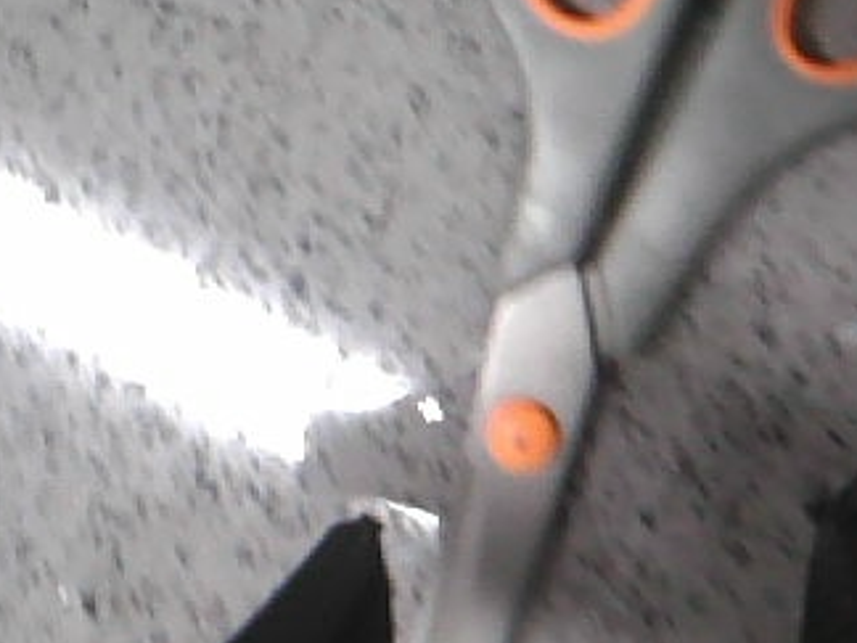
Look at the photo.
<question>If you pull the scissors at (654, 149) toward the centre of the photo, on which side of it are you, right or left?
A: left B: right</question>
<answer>A</answer>
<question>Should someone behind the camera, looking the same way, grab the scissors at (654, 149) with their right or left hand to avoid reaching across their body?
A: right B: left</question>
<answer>A</answer>
